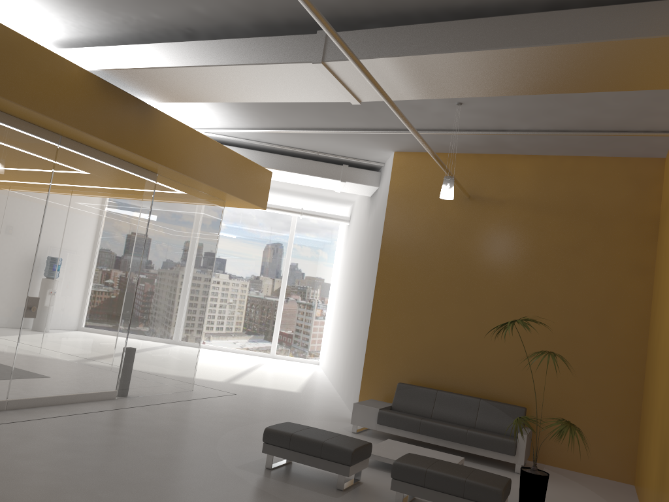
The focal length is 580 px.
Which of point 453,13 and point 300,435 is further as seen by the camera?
point 300,435

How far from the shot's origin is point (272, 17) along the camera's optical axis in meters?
5.83

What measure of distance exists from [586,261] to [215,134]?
6.53 meters

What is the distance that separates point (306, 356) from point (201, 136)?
10117 mm

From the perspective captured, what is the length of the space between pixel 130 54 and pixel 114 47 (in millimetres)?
293

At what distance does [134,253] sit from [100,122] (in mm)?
2084

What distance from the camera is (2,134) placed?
633 centimetres

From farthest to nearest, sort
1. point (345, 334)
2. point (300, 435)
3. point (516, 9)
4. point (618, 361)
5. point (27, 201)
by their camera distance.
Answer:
point (345, 334), point (618, 361), point (27, 201), point (300, 435), point (516, 9)

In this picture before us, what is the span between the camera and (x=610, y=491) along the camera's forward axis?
7201mm

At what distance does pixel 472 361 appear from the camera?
28.8 ft

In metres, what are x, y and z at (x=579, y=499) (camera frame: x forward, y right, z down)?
(6.60, 2.79, 2.83)

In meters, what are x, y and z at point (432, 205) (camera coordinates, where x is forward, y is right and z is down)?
(9.43, 1.59, -0.74)

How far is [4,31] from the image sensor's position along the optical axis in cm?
573

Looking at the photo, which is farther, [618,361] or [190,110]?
[190,110]

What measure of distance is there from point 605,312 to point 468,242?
86.6 inches

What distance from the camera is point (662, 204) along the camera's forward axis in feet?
25.8

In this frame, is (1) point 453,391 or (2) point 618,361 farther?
(1) point 453,391

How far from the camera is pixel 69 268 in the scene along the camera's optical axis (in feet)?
24.0

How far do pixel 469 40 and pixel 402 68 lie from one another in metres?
0.72

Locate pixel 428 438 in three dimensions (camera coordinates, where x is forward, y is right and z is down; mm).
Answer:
(7869, 1273, 2542)

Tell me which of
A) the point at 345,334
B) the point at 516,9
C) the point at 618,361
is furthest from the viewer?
the point at 345,334

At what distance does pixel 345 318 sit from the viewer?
1289 cm

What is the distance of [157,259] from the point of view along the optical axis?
869cm
